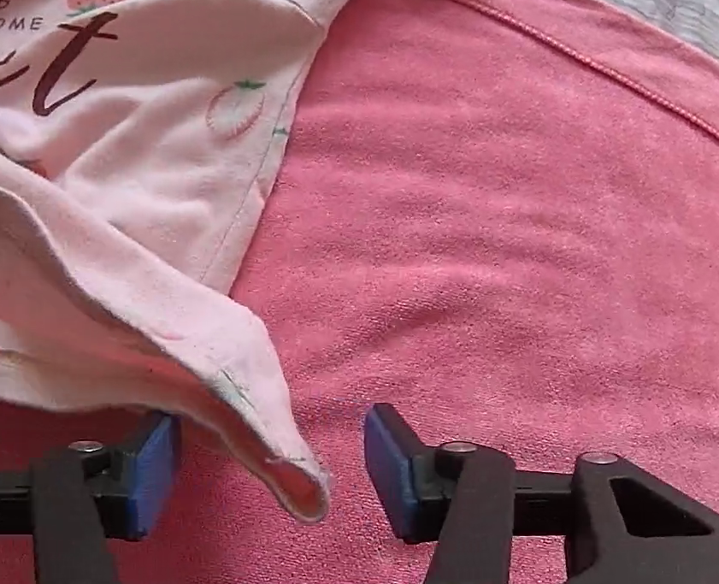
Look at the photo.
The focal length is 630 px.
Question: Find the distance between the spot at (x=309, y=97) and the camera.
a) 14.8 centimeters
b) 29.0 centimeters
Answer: b

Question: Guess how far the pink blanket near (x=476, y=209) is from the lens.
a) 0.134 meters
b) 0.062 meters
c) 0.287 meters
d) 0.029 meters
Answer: c

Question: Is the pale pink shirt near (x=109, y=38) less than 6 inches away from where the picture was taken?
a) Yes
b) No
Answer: b

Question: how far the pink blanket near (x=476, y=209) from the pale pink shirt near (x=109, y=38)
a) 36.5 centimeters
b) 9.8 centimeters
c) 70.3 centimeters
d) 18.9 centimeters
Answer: d

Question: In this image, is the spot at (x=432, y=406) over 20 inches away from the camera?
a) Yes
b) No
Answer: b

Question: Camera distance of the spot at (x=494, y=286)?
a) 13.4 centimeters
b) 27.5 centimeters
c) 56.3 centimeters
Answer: b

